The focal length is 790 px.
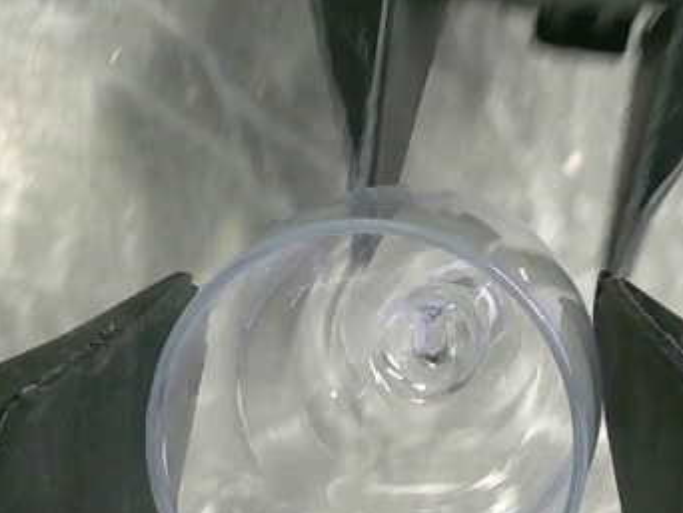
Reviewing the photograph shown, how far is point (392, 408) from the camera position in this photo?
163mm

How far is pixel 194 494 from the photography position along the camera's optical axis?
0.141m

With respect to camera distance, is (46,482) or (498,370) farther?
(498,370)

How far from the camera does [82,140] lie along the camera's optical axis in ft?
0.915

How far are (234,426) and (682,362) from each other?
0.085m

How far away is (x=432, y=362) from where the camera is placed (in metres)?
0.162

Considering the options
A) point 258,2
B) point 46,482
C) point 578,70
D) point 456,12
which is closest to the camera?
point 46,482

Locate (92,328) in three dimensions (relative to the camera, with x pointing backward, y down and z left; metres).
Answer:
(-0.119, 0.010, 0.036)

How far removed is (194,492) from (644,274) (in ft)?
1.230

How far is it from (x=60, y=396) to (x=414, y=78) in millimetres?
165

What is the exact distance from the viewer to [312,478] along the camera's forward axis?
0.514 ft

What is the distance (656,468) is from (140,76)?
236 mm

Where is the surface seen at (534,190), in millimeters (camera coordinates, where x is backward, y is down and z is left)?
(-401, -34, -101)

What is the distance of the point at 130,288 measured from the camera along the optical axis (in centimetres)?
28.9

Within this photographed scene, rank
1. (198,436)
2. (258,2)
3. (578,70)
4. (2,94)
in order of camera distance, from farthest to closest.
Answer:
(578,70)
(258,2)
(2,94)
(198,436)

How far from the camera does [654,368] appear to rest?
10.5 centimetres

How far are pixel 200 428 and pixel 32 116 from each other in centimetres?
16.6

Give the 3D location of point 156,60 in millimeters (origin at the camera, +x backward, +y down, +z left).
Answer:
(-292, -72, 67)

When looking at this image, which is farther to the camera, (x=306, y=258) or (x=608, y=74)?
(x=608, y=74)

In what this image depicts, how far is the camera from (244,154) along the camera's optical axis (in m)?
0.312

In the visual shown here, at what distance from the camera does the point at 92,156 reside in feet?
0.921

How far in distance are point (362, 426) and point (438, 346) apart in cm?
2.2
